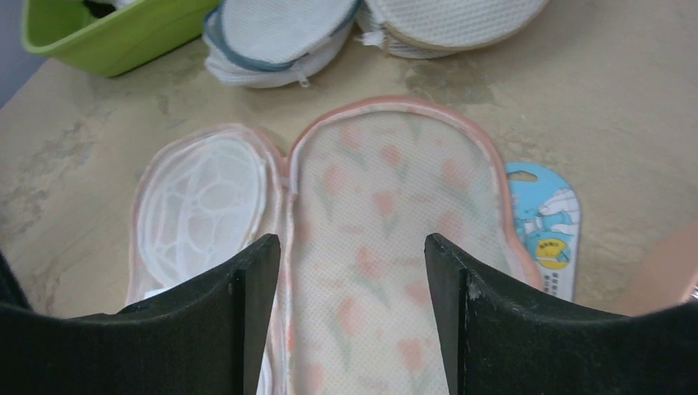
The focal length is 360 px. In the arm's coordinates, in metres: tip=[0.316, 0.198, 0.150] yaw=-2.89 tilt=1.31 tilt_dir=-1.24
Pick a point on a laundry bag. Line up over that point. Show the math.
Laundry bag: at (275, 40)
Spot straight below the gripper: (409, 290)
Error right in the image ≈ -0.106 m
Error up in the image ≈ 0.237 m
Image right, in the arm's axes = (cos(yaw), sin(yaw)) = (cos(-2.89), sin(-2.89)) = (-0.969, -0.249)
Image up, in the arm's axes = (-sin(yaw), cos(yaw)) = (0.249, -0.969)
Move = error right × image right + error up × image up = -0.106 × (-0.969, -0.249) + 0.237 × (0.249, -0.969) = (0.162, -0.203) m
Target = tip + move = (0.316, 0.198) + (0.162, -0.203) = (0.478, -0.005) m
Distance to move = √(0.162² + (-0.203)²) = 0.260 m
Already lined up (within 0.02 m)? 0.260 ≥ 0.02, so no
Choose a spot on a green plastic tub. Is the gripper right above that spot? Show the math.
Green plastic tub: at (105, 45)
Spot straight below the gripper: (409, 290)
Error right in the image ≈ -0.326 m
Error up in the image ≈ 0.288 m
Image right, in the arm's axes = (cos(yaw), sin(yaw)) = (cos(-2.89), sin(-2.89)) = (-0.969, -0.249)
Image up, in the arm's axes = (-sin(yaw), cos(yaw)) = (0.249, -0.969)
Move = error right × image right + error up × image up = -0.326 × (-0.969, -0.249) + 0.288 × (0.249, -0.969) = (0.388, -0.198) m
Target = tip + move = (0.316, 0.198) + (0.388, -0.198) = (0.704, 0.000) m
Distance to move = √(0.388² + (-0.198)²) = 0.436 m
Lined up (within 0.02 m)? 0.436 ≥ 0.02, so no
